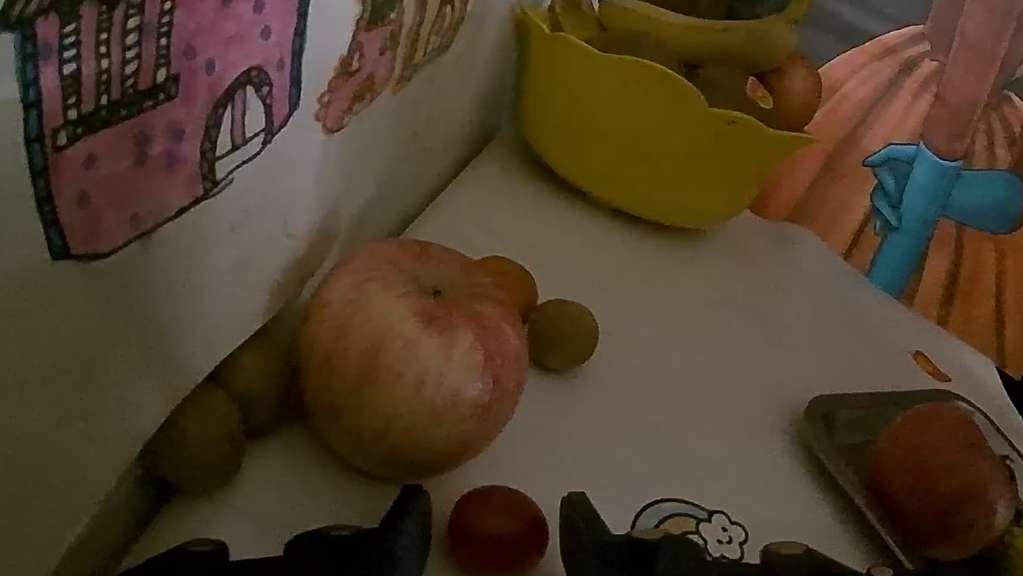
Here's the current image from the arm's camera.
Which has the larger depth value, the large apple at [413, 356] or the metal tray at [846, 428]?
the metal tray
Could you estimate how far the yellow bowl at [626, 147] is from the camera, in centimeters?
about 35.4 centimeters
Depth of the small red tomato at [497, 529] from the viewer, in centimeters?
about 15.8 centimeters
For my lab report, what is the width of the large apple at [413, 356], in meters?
about 0.060 meters
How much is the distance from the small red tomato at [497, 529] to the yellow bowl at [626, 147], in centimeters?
about 26.5 centimeters
